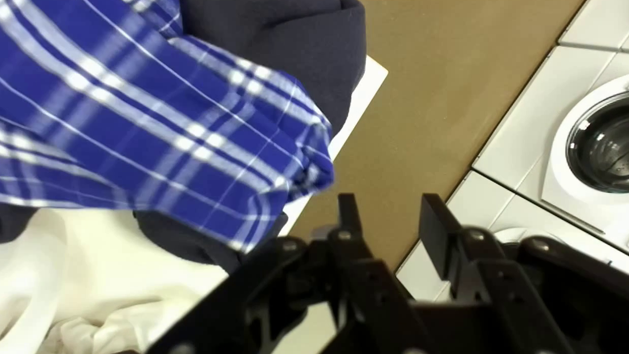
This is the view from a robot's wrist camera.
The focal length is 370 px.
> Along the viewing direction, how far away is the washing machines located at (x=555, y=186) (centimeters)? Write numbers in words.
One hundred forty-eight centimetres
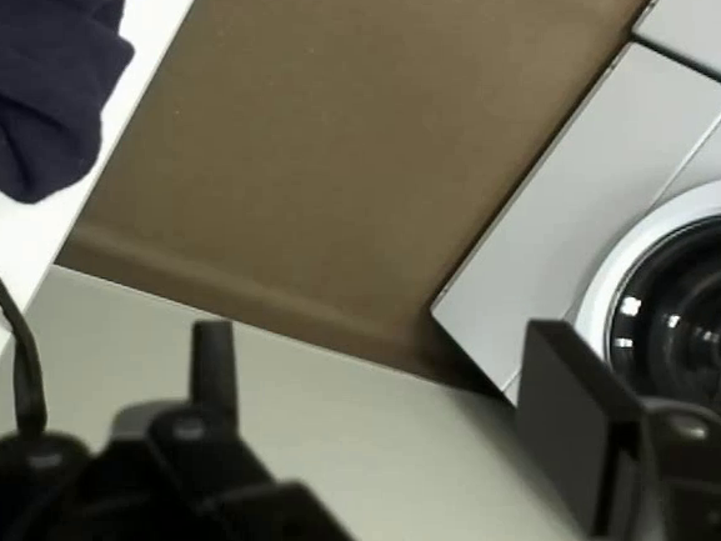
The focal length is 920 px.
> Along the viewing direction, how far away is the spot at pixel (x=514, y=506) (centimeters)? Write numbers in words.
One hundred sixty-nine centimetres
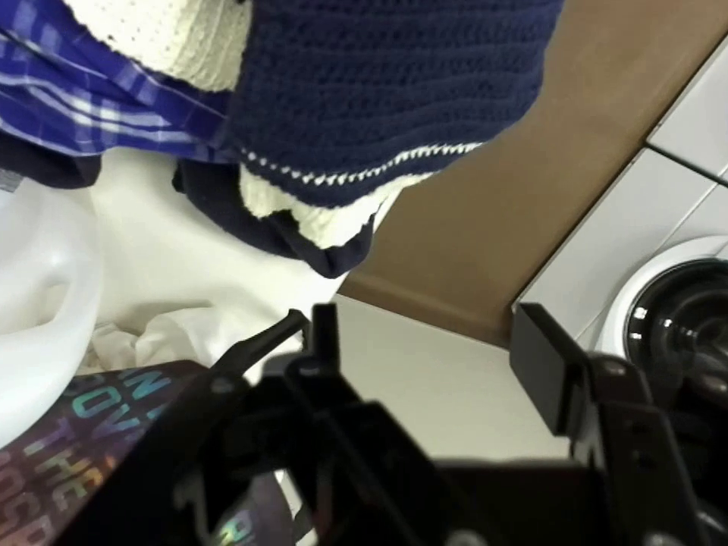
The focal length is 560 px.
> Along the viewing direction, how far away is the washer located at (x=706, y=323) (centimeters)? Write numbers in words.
One hundred seventy-one centimetres
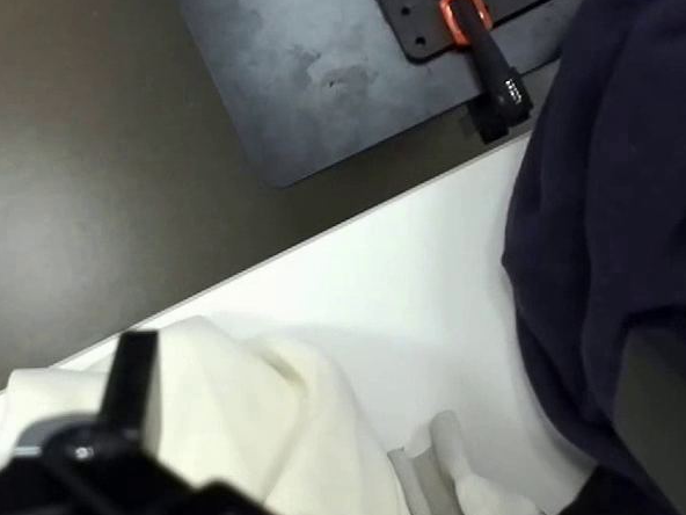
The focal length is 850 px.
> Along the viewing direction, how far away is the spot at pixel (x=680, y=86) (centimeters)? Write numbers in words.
Forty-six centimetres
